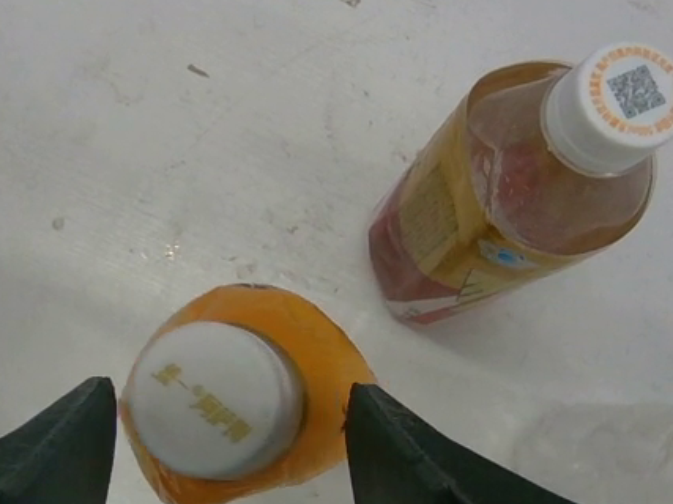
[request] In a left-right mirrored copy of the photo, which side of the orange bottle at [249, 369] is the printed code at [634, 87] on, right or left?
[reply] left
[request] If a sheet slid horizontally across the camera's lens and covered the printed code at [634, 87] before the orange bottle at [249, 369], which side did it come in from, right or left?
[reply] right
